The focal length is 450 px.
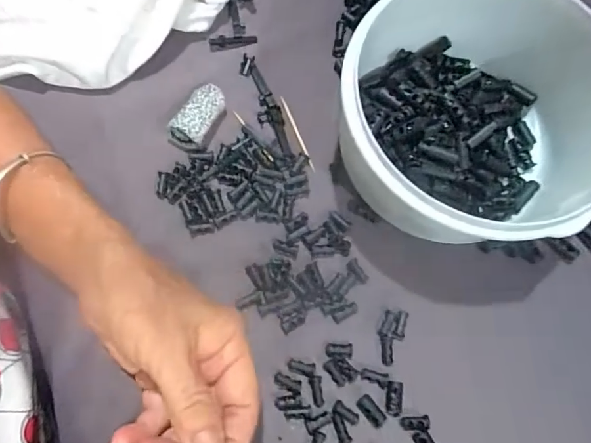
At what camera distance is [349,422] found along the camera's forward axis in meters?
0.27

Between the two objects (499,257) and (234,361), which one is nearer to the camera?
(234,361)

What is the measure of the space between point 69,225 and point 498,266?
0.27m

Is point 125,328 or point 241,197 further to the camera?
point 241,197

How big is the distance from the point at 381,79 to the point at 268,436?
0.24 m

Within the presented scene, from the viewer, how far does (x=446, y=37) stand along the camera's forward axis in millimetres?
322

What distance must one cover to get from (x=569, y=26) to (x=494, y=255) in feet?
0.47

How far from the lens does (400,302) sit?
304 millimetres

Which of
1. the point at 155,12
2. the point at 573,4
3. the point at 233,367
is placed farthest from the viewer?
the point at 155,12

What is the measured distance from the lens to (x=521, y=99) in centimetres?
33.2

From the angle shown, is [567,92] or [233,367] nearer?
[233,367]

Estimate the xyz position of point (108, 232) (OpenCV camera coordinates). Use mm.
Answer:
(-99, 6, 229)

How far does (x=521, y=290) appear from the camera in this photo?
308mm

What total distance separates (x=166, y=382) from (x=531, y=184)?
267mm

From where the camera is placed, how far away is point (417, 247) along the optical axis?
0.31 meters

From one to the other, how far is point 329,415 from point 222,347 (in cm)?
9.2

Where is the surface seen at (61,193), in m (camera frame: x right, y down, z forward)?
(-0.129, -0.015, 0.239)

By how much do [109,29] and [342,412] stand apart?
28.7cm

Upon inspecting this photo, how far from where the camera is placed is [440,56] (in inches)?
13.10

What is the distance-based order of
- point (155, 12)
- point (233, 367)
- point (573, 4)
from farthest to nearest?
point (155, 12)
point (573, 4)
point (233, 367)

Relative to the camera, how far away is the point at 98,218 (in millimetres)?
234

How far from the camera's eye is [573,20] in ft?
0.93

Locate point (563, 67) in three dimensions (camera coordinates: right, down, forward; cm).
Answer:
(17.1, -9.9, 30.8)
